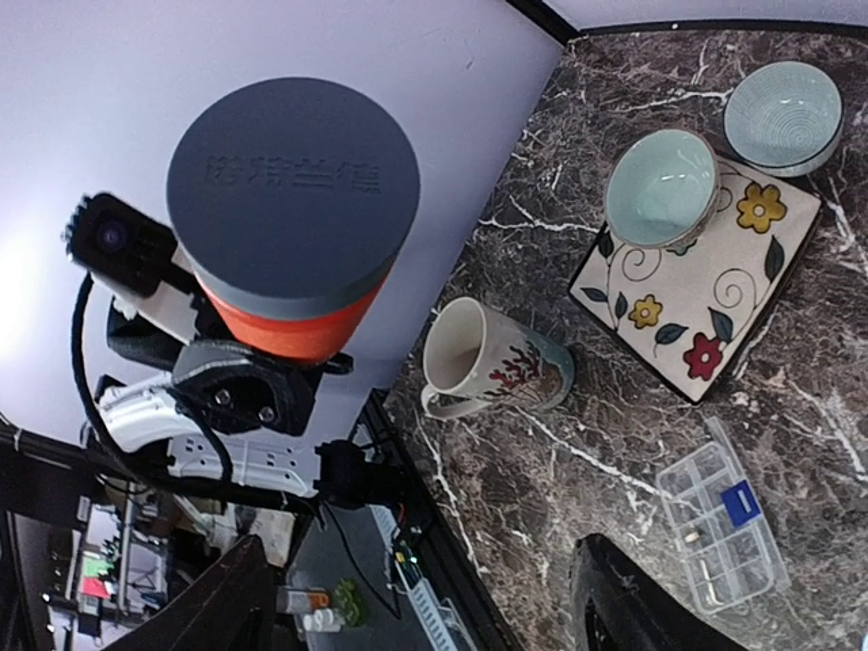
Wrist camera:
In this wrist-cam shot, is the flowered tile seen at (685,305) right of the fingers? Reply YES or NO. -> YES
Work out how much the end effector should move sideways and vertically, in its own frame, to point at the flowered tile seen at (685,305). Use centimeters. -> To line the gripper up with the flowered tile seen at (685,305) in its own frame, it should move 23.5 centimeters to the right and 5.5 centimeters down.
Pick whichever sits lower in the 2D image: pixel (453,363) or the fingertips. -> In the 2D image, the fingertips appear lower than pixel (453,363).
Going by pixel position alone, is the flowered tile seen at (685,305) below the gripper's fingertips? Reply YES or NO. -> NO.
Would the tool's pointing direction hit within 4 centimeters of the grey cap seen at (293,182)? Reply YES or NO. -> NO
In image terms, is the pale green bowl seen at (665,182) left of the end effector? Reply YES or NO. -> NO
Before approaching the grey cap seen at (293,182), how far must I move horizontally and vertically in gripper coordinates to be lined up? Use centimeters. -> In the end effector's frame, pointing the fingers straight at the grey cap seen at (293,182) calls for a shift of 2.5 centimeters to the left and 7.6 centimeters up.
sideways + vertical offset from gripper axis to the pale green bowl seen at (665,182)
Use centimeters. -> Go 22.5 centimeters to the right and 4.5 centimeters up.
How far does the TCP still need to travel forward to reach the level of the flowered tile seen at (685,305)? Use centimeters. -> Approx. 28.0 centimeters.
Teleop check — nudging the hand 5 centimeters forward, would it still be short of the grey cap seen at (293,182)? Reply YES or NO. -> NO
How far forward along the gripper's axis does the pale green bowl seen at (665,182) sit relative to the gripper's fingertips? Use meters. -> It's 0.338 meters.
